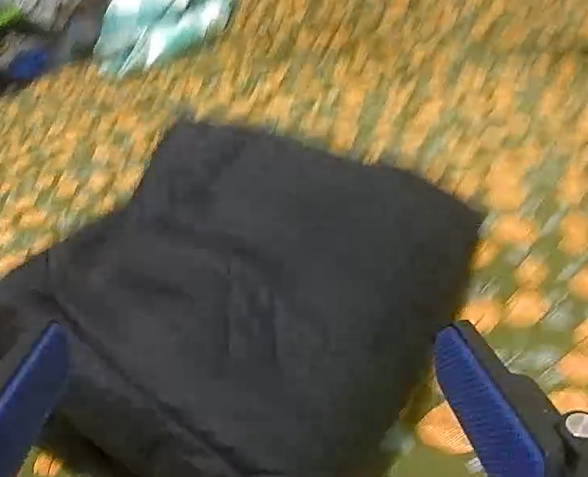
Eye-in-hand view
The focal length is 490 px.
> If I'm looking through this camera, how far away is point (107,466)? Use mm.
It's about 315 millimetres away.
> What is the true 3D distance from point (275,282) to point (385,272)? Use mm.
Close to 75 millimetres.
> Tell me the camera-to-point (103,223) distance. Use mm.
Estimated at 371 millimetres.
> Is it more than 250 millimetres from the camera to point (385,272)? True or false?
True
